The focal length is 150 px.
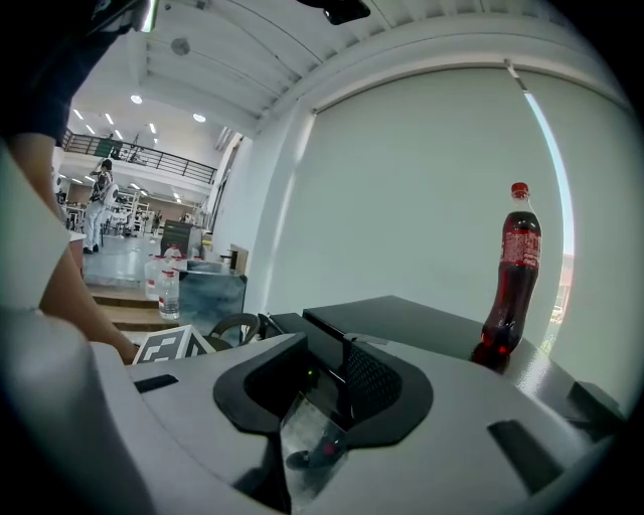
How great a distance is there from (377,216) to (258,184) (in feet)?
3.94

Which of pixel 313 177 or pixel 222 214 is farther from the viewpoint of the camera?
pixel 222 214

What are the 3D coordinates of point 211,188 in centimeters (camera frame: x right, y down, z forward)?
(-401.0, -262.6, 448.9)

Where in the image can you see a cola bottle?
(507,282)

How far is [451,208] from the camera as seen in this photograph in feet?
1.61

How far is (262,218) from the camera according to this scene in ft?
3.77

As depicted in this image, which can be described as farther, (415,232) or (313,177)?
(313,177)

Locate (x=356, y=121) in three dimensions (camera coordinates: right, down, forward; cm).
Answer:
(24.6, -100.6, 85.1)

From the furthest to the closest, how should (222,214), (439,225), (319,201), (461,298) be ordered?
1. (222,214)
2. (319,201)
3. (439,225)
4. (461,298)

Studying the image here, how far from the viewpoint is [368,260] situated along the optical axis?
0.73 m

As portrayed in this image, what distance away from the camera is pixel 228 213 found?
197.0cm

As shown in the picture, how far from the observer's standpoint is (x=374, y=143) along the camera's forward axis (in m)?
0.75

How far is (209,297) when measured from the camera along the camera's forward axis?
94.9 cm

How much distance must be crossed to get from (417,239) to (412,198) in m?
0.20

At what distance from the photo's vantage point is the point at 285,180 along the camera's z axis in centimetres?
121.2

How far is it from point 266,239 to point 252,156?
4.624 feet

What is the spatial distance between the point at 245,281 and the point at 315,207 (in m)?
0.80

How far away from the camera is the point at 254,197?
1323mm
